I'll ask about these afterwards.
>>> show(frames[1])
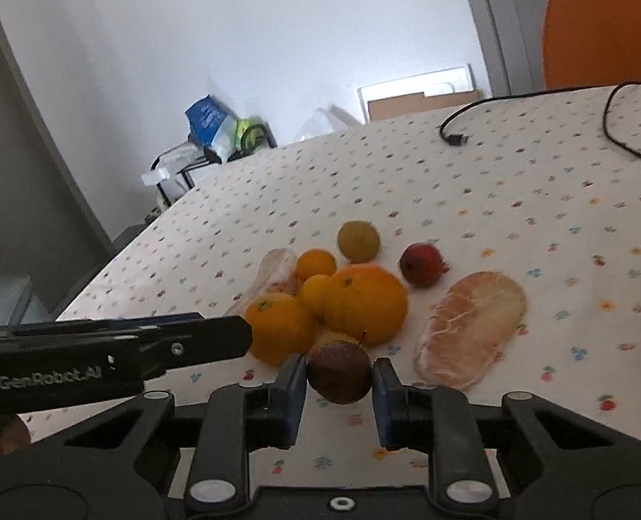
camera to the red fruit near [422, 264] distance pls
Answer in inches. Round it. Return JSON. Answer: {"answer_in": 9}
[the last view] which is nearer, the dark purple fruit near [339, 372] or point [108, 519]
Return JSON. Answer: {"answer": "point [108, 519]"}
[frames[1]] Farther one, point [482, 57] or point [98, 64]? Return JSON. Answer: {"answer": "point [98, 64]"}
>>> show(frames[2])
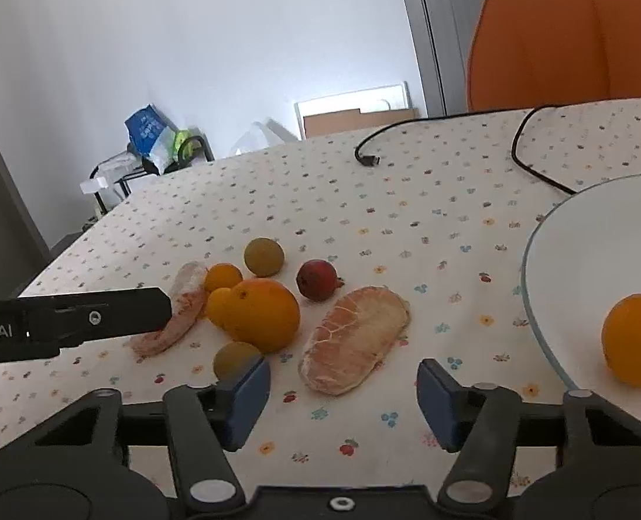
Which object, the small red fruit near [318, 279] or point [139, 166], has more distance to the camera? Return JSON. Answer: {"answer": "point [139, 166]"}
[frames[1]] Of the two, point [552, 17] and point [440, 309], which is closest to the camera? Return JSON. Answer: {"answer": "point [440, 309]"}
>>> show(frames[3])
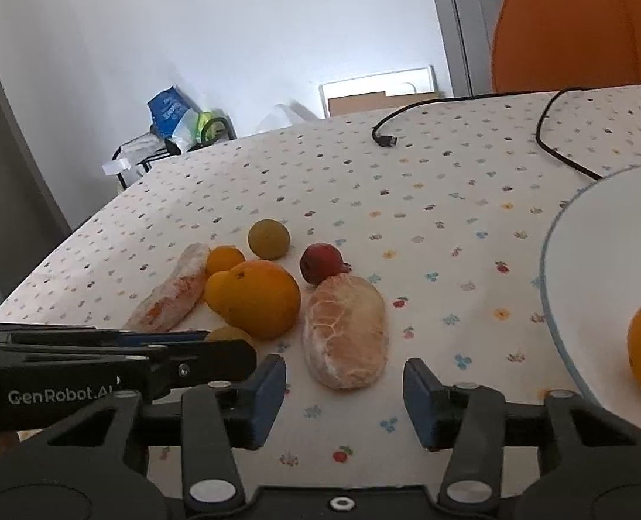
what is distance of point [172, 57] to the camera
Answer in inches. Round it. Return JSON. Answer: {"answer_in": 69}
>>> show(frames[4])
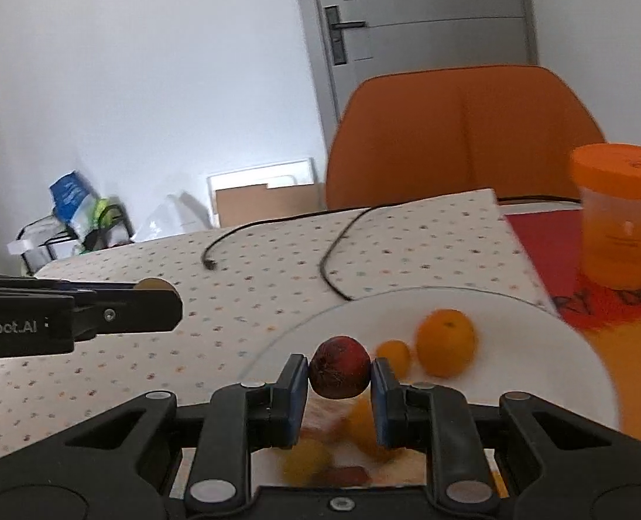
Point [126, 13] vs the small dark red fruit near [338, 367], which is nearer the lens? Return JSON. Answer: {"answer": "small dark red fruit near [338, 367]"}
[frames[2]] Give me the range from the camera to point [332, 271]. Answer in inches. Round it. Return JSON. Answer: {"answer_in": 10}
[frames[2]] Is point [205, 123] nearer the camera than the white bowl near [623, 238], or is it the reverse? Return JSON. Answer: {"answer": "white bowl near [623, 238]"}
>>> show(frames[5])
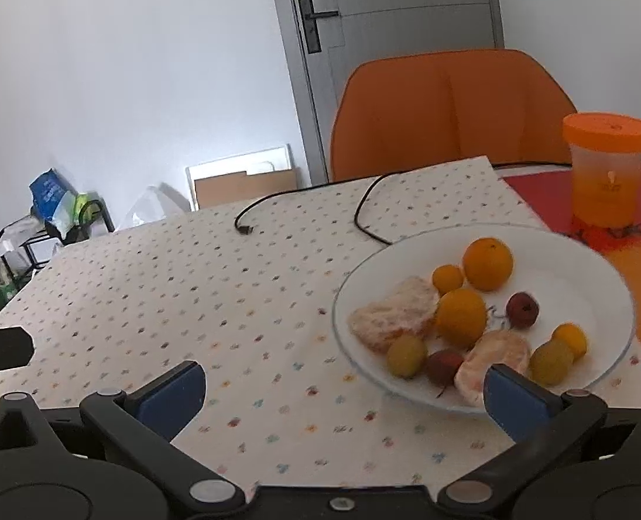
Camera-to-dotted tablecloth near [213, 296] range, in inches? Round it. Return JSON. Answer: {"answer_in": 16}
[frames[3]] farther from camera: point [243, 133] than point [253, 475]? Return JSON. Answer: {"answer": true}
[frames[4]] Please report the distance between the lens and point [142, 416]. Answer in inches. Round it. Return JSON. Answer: {"answer_in": 3}
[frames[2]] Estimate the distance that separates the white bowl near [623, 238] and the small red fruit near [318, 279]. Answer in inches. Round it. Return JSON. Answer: {"answer_in": 7}
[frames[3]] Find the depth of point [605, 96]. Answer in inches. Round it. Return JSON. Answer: {"answer_in": 13}
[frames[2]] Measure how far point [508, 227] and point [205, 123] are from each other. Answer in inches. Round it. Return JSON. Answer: {"answer_in": 71}
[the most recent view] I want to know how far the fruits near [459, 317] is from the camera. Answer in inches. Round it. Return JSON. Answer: {"answer_in": 10}
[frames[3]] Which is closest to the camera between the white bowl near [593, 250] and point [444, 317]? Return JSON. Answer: {"answer": "white bowl near [593, 250]"}
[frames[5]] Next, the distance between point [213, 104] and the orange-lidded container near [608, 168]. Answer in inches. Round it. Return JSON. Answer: {"answer_in": 63}
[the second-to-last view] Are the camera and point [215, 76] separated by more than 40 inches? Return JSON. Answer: {"answer": true}
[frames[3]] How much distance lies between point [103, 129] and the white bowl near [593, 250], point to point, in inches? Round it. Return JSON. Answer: {"answer_in": 97}
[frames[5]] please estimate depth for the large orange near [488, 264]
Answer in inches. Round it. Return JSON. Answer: {"answer_in": 12}
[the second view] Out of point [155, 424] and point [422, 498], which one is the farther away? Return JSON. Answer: {"answer": "point [155, 424]"}
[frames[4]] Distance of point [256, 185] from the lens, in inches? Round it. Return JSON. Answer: {"answer_in": 68}
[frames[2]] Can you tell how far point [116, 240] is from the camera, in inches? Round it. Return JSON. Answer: {"answer_in": 17}
